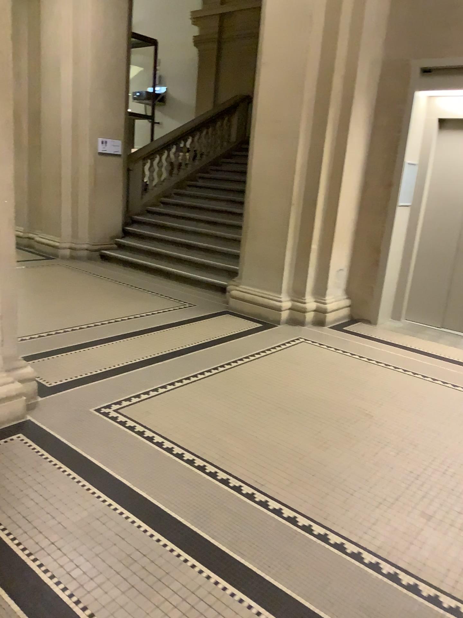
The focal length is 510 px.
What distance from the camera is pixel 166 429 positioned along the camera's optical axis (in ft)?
9.87

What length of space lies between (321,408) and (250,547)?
1.48m

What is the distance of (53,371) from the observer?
143 inches

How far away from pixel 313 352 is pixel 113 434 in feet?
7.12

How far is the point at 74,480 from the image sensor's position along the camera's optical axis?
2445mm

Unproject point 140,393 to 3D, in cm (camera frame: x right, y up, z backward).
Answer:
(-61, -62, -346)

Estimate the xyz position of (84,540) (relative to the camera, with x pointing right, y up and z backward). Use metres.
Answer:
(-0.59, -0.96, -2.08)

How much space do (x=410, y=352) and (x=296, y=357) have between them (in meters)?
1.16

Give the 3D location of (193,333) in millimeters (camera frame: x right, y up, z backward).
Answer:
(-349, -287, -4758)

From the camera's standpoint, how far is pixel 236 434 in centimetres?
302

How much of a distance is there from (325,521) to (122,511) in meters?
0.91

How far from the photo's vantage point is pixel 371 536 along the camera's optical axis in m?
2.24

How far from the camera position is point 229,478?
8.48ft

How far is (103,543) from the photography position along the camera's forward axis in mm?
2070

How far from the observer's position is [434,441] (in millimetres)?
3143

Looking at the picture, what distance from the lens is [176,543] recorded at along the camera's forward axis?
2104mm

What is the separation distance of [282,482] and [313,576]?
2.02 ft

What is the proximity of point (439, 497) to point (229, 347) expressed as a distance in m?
2.25
